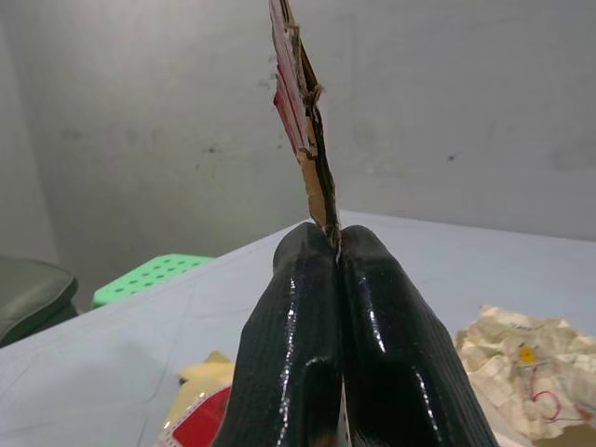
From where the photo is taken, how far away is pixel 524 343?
9.59 inches

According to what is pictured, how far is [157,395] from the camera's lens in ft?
0.897

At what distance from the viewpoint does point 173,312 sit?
397mm

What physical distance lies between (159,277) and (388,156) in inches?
22.61

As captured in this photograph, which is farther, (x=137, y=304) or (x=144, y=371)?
(x=137, y=304)

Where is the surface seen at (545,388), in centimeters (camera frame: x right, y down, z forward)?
(14.9, 10.3, 22.6)

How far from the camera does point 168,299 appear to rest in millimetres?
427

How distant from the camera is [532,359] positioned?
23.3 cm

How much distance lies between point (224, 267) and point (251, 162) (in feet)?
1.397

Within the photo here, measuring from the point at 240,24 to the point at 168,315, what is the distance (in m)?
0.687

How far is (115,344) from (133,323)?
3.6 cm

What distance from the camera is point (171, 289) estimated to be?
454mm

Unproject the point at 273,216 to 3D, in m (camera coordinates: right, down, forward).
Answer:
(-0.057, -0.001, 0.898)

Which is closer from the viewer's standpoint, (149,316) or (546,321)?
(546,321)

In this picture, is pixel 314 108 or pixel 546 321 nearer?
pixel 314 108

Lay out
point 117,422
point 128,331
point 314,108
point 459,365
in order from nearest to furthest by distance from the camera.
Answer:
point 459,365 < point 314,108 < point 117,422 < point 128,331

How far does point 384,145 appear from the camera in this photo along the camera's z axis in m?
0.806

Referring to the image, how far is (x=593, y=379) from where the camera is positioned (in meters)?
0.201

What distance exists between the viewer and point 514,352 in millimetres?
244

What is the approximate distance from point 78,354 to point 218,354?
125 mm

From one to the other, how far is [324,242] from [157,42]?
105.9 cm

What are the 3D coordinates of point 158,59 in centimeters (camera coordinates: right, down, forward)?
(-36.0, -41.0, 98.1)

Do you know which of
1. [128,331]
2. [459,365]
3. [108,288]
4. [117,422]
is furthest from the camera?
[108,288]
